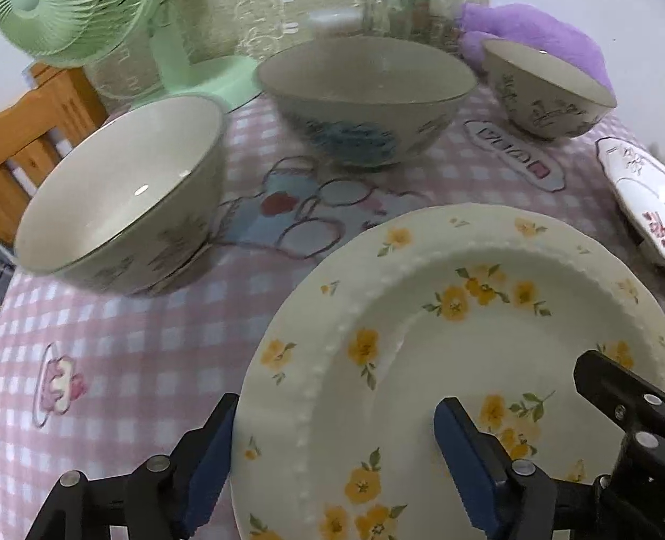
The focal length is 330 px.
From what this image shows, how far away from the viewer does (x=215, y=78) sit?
0.945 feet

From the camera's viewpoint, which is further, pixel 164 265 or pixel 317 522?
pixel 164 265

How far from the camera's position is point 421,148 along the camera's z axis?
0.17 m

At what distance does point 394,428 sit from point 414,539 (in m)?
0.04

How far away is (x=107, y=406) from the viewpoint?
0.13m

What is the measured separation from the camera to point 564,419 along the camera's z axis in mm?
106

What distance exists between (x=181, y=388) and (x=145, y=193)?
0.387ft

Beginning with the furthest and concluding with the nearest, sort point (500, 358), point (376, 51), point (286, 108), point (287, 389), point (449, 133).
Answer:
point (449, 133), point (376, 51), point (286, 108), point (500, 358), point (287, 389)

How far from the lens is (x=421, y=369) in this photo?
0.394ft

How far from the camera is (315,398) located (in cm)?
9.6

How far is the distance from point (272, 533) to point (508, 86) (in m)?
0.30

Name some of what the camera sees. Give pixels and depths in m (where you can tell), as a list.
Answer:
- pink-and-white checked cloth (133, 345): 0.148 m
- mint-green desk fan (69, 0)

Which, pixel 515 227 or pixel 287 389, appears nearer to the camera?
pixel 287 389

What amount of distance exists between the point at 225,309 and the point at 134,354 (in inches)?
2.23

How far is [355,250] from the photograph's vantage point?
0.13 metres

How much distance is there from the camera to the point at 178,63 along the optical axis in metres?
0.27

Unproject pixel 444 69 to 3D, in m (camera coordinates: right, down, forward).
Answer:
(0.069, -0.131, 0.172)

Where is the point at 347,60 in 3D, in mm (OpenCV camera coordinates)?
(10, -151, 199)
